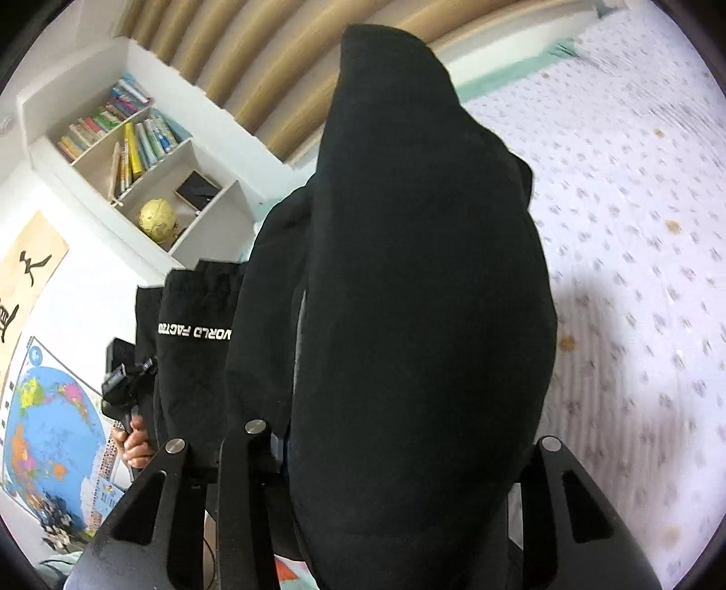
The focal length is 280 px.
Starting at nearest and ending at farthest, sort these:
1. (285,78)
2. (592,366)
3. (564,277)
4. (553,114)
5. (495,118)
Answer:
(592,366)
(564,277)
(553,114)
(495,118)
(285,78)

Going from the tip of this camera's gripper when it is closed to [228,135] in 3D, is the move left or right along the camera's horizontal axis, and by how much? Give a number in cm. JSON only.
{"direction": "left", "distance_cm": 64.6}

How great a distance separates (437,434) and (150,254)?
1305 mm

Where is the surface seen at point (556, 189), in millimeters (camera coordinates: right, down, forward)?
(289, -174, 316)

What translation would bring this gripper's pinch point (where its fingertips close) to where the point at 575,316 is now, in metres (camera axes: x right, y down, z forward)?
(0.216, -0.025, 0.095)

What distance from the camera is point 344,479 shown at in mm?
65

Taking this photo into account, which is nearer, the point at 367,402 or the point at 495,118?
the point at 367,402

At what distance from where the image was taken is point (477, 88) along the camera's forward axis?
0.66 m

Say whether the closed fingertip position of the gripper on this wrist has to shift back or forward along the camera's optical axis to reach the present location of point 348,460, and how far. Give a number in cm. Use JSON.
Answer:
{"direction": "back", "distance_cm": 6.4}

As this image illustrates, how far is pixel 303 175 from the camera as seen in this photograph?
3.897 feet

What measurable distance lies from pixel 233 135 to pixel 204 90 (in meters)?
0.30

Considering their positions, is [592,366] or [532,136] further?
[532,136]

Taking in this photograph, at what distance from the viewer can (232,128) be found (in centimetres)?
102.0

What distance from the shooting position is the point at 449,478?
0.197 feet

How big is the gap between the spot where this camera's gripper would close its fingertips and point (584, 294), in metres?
0.26

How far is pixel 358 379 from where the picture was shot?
69mm

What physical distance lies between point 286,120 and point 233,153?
0.39 metres

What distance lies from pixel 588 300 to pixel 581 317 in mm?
22

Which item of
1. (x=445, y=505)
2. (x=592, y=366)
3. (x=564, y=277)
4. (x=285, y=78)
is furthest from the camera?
(x=285, y=78)

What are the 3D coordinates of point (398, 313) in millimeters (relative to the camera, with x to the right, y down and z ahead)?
(9, 2, 68)

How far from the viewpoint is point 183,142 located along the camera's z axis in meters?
1.09

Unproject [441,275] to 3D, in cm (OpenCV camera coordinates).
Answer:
(2.0, -0.7, 6.8)

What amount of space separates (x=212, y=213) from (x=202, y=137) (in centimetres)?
43.7

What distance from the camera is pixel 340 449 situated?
67 mm

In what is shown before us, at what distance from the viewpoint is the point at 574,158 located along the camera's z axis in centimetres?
30.0

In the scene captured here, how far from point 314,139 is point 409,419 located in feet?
3.98

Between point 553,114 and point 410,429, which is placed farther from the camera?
point 553,114
